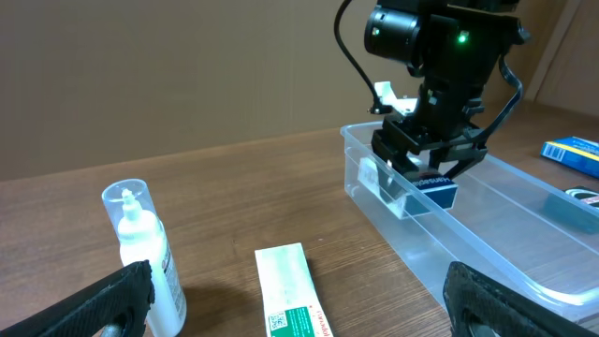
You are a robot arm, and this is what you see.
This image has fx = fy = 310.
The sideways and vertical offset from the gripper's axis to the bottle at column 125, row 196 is 12.0 cm left and 3.6 cm down.
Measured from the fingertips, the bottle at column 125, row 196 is 16.5 cm away.
